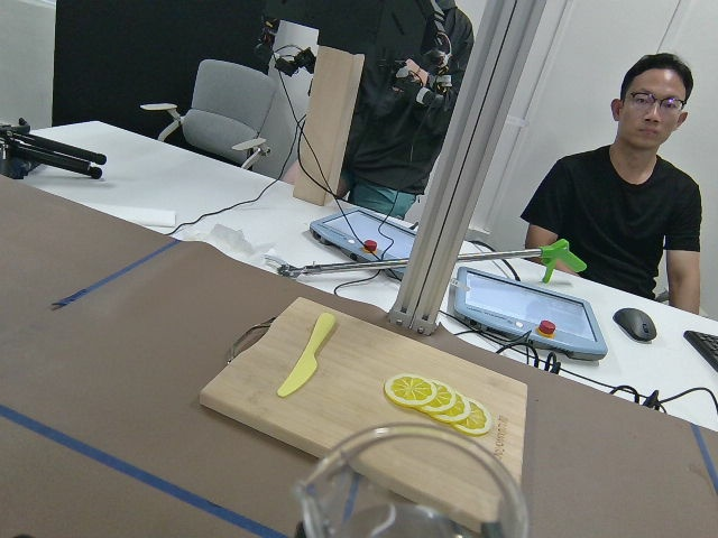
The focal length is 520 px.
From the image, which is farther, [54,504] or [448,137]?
[448,137]

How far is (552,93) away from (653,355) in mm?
1608

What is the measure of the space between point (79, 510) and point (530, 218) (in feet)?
5.022

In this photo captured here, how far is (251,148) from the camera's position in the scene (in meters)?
2.298

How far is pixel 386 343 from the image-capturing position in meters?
0.678

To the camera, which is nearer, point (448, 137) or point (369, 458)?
point (369, 458)

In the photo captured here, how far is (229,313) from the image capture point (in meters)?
0.692

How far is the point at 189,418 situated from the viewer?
518 mm

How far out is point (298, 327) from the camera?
2.179 ft

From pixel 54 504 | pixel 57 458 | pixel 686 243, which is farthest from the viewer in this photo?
pixel 686 243

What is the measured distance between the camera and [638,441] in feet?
2.109

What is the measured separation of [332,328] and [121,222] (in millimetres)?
422

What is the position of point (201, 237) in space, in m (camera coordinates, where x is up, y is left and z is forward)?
(0.058, 0.306, 0.998)

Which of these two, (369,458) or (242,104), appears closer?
(369,458)

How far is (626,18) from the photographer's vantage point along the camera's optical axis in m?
2.148

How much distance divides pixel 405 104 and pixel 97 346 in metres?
1.262

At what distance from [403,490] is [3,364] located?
1.374ft

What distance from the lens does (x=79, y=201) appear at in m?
1.121

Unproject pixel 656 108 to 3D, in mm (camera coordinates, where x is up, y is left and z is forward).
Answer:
(439, -817, 1426)

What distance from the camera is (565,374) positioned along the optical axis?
0.929 metres

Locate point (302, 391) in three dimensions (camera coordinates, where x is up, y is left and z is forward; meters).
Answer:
(-0.135, 0.063, 0.562)

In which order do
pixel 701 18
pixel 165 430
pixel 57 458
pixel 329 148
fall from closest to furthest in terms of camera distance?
1. pixel 57 458
2. pixel 165 430
3. pixel 329 148
4. pixel 701 18

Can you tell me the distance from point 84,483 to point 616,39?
2.470 meters
